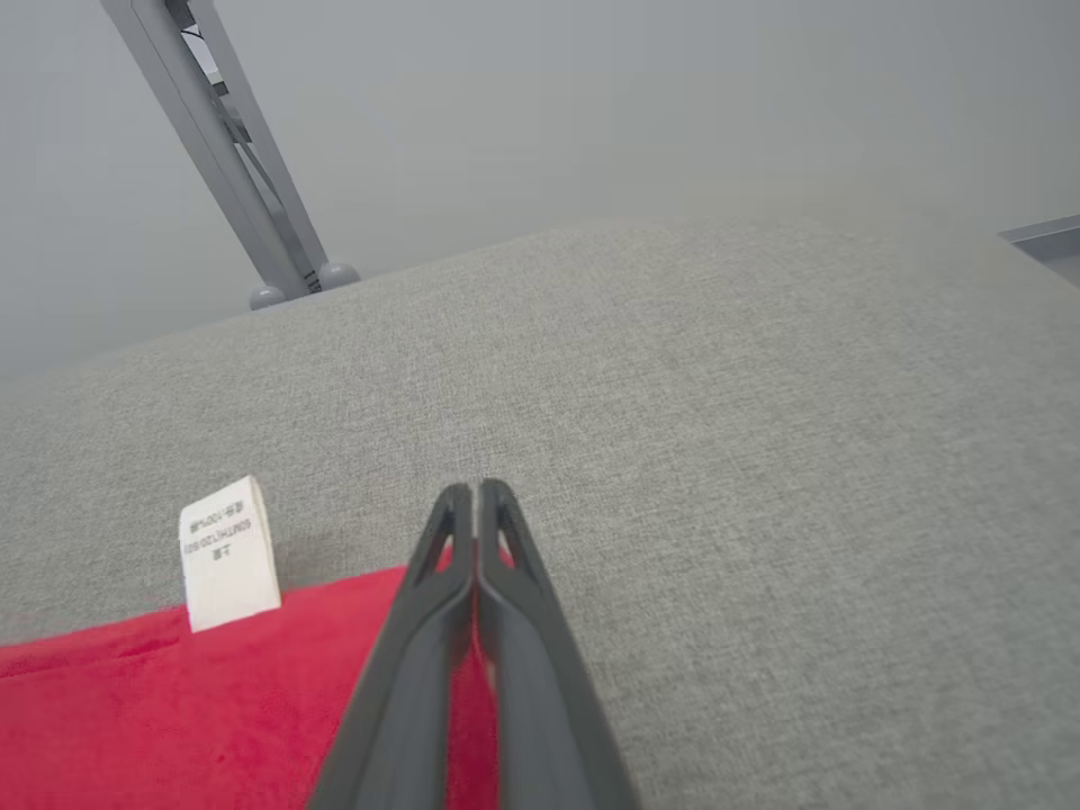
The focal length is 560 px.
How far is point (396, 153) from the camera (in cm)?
49.5
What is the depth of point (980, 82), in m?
0.491
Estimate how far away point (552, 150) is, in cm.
50.5
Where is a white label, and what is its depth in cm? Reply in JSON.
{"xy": [228, 555], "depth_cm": 12.8}
